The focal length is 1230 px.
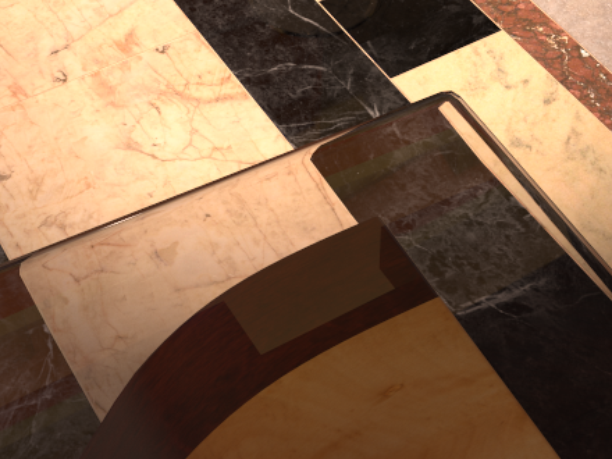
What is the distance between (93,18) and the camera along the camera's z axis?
7.38 feet

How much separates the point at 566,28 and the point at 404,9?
0.29 metres

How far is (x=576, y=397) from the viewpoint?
1203 millimetres

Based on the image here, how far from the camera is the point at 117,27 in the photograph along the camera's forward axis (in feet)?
7.34

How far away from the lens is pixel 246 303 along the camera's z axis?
1.26 m

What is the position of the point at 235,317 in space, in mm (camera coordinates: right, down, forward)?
(-71, 89, 1250)

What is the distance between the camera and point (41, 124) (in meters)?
2.08

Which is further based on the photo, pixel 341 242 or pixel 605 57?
pixel 605 57

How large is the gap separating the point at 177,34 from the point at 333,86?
31 centimetres

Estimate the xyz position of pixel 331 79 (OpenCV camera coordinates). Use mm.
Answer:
(45, -262, 2158)

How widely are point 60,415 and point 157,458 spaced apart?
0.11 metres

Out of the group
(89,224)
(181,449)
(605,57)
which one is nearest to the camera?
(181,449)

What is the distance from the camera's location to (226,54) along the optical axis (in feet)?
7.20

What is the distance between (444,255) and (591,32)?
3.53 ft

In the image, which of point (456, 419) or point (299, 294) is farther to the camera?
point (299, 294)

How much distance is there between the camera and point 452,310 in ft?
4.14

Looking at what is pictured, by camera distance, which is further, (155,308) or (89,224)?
(89,224)

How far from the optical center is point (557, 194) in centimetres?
200

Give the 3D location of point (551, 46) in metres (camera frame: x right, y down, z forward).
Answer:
(0.44, -0.33, 2.22)

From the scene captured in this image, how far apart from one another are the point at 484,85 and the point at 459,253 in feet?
2.97

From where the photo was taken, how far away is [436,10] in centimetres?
227

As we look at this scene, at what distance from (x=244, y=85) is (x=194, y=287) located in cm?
93

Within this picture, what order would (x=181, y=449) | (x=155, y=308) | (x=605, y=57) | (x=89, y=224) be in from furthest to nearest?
(x=605, y=57)
(x=89, y=224)
(x=155, y=308)
(x=181, y=449)
